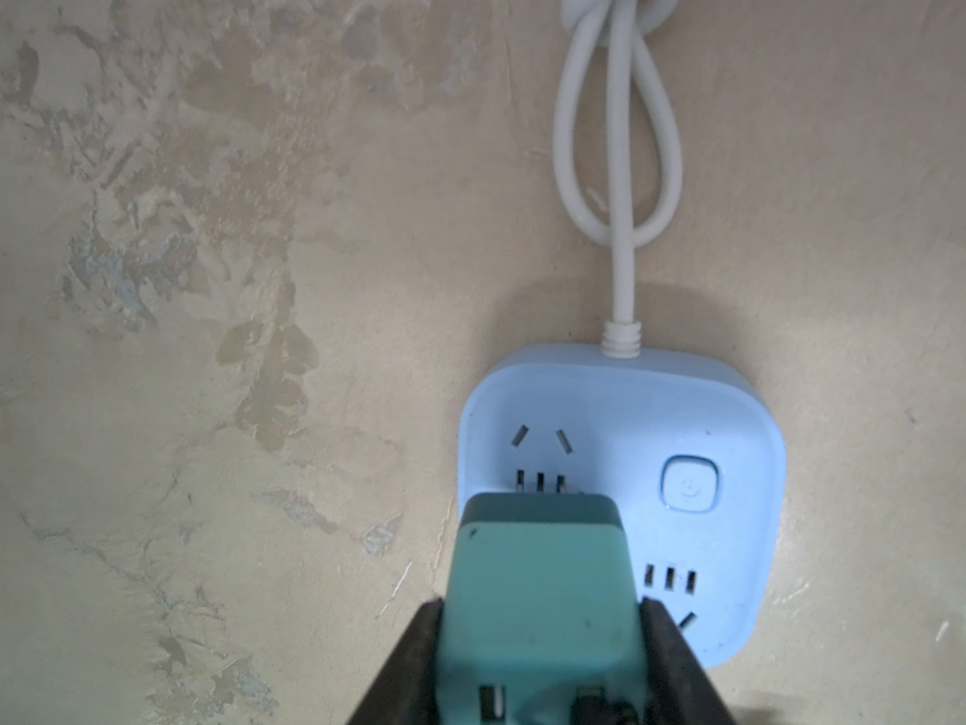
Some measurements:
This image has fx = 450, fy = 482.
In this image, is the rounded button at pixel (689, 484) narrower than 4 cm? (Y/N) Y
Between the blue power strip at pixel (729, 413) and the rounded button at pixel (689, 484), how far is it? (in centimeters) Around 2.2 cm.
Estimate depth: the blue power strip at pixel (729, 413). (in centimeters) I'd estimate 12.2 cm.
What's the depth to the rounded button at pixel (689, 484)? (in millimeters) Around 127 mm.
